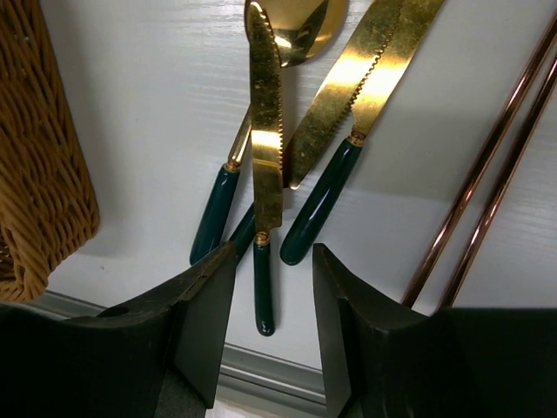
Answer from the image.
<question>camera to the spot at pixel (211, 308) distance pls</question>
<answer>0.104 metres</answer>
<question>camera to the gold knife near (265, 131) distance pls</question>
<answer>0.160 metres</answer>
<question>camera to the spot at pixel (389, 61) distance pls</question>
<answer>0.140 metres</answer>
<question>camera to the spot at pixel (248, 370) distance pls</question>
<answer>0.274 metres</answer>
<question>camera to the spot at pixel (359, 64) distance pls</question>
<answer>0.144 metres</answer>
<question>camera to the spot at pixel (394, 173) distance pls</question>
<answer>0.164 metres</answer>
